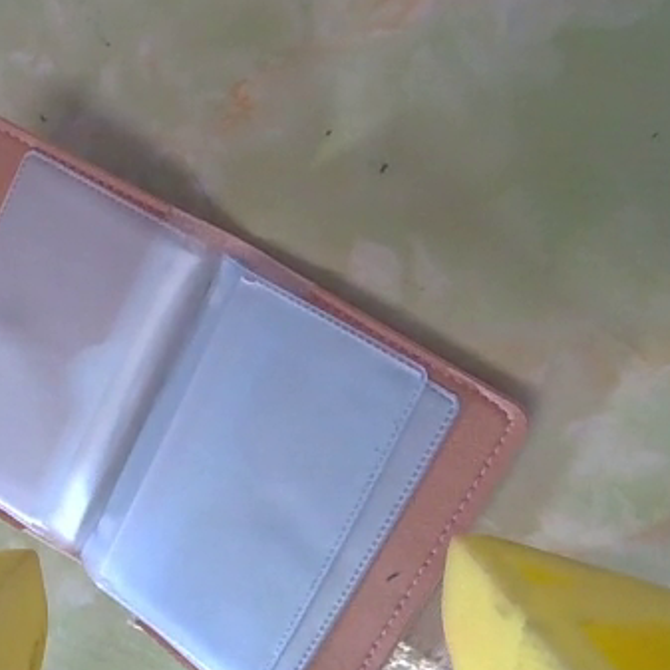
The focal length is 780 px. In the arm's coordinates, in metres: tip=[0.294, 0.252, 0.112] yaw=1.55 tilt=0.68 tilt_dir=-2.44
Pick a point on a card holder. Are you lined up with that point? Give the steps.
Card holder: at (183, 434)
Spot straight below the gripper: (440, 453)
Offset right in the picture ≈ -0.065 m
Offset up in the picture ≈ 0.002 m
Picture right, in the arm's axes = (cos(yaw), sin(yaw)) = (cos(1.55), sin(1.55)) = (0.021, 1.000)
Picture up, in the arm's axes = (-sin(yaw), cos(yaw)) = (-1.000, 0.021)
Move = offset right × picture right + offset up × picture up = -0.065 × (0.021, 1.000) + 0.002 × (-1.000, 0.021) = (-0.003, -0.065) m
New position = tip + move = (0.294, 0.252) + (-0.003, -0.065) = (0.291, 0.187) m
Distance to move = √((-0.003)² + (-0.065)²) = 0.065 m
Lined up (within 0.02 m)? 0.065 ≥ 0.02, so no
